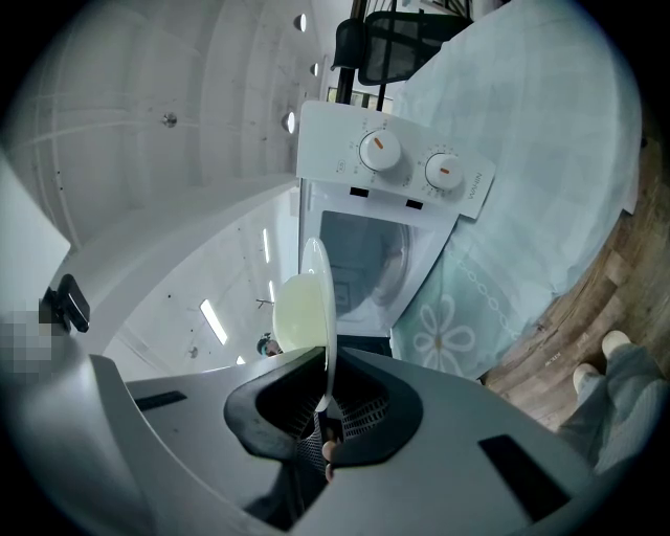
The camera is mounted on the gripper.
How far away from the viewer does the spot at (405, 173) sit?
14.5 cm
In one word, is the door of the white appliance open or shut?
Open
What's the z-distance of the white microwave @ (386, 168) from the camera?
13.1 cm
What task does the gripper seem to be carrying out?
Moving a plate at a microwave
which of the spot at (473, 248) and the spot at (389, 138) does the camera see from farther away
the spot at (473, 248)
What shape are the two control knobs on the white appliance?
Round, like short cylinders
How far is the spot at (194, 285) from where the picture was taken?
246.9 cm
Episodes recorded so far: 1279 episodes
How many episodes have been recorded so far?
So far, 1279 episodes have been recorded.
